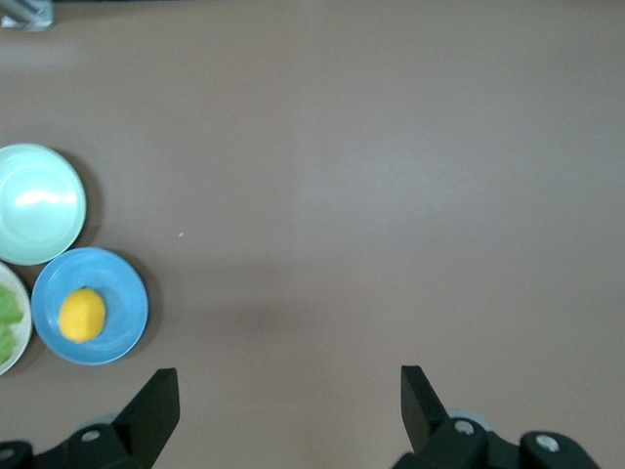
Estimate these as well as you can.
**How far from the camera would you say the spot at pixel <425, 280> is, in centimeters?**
approx. 62.7 cm

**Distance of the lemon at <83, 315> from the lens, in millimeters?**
approx. 595 mm

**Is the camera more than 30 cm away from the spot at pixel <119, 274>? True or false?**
true

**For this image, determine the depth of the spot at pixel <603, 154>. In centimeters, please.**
approx. 60.0 cm

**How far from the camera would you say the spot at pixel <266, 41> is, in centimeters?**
approx. 61.4 cm

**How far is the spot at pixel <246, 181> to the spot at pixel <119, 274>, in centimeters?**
approx. 27.0 cm

